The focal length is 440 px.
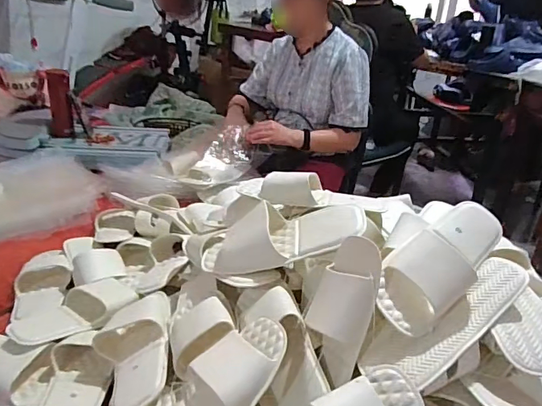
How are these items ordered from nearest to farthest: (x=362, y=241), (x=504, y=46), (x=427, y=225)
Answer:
1. (x=362, y=241)
2. (x=427, y=225)
3. (x=504, y=46)

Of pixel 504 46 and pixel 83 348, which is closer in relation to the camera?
pixel 83 348

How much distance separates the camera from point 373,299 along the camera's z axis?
563mm

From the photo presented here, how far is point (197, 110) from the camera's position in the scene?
261.9cm

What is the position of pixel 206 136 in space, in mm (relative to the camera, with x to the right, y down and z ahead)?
(-271, -286, 1928)

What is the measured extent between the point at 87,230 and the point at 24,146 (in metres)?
0.419

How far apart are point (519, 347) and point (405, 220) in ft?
0.781

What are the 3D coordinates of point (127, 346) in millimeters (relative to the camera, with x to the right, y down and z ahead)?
(-225, 227, 738)

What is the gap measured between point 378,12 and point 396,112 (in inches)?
20.21

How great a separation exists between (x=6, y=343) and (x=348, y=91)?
3.637 ft

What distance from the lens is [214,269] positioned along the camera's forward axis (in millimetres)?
727

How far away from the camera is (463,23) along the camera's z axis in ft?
7.520

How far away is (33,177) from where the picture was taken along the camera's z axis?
1.293 meters

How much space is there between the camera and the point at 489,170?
2244 mm

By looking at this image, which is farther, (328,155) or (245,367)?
(328,155)

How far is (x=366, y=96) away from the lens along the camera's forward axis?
1.446m

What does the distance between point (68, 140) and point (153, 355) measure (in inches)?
41.50

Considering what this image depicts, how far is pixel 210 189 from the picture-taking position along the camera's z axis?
131.3cm

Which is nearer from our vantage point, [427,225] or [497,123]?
[427,225]

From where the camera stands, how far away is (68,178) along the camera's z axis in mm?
1319

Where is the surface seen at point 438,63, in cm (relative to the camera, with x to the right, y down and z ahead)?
(82.8, -69.0, 209.8)

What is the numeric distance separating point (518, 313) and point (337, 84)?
1.008 metres

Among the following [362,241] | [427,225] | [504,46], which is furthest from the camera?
[504,46]
